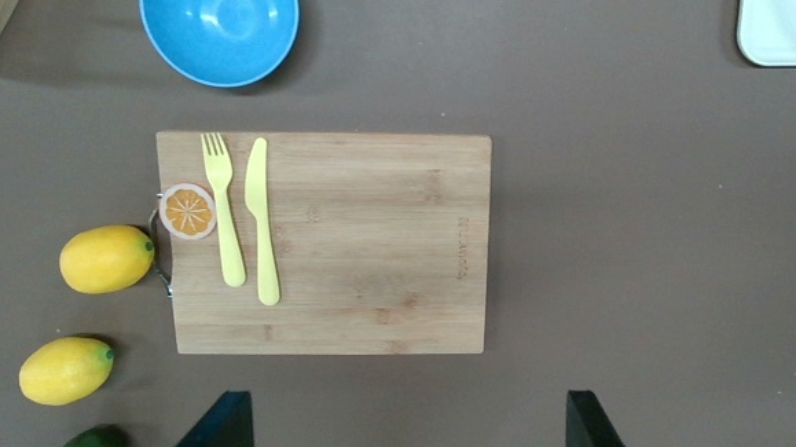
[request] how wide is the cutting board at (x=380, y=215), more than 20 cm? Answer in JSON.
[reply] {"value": true}
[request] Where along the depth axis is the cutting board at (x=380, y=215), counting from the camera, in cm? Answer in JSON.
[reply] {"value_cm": 54.9}
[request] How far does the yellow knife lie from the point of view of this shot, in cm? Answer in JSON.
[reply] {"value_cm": 53.3}
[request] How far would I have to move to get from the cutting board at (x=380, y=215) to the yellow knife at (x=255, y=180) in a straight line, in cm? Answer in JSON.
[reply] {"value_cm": 12.9}
